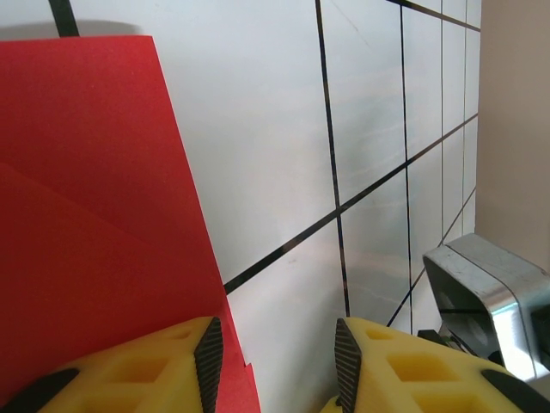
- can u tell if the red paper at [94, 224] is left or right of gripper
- left
